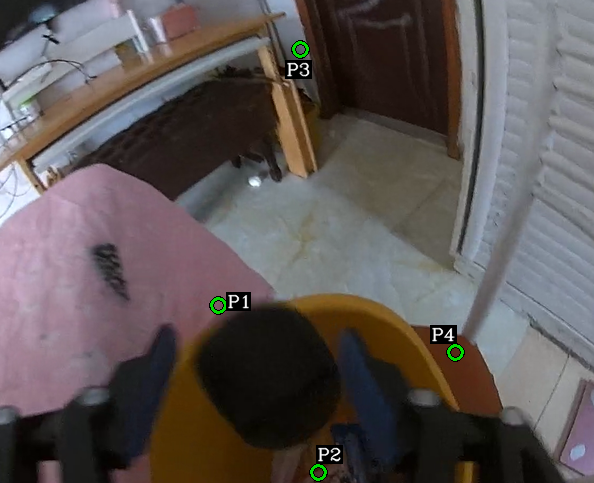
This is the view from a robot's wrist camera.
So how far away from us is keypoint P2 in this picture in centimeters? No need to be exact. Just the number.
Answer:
30
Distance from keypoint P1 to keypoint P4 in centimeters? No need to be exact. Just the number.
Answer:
32
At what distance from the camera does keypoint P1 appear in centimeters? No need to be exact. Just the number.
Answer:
33
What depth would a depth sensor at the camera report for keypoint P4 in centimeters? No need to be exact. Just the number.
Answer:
39
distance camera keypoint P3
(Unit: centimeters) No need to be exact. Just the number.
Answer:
165
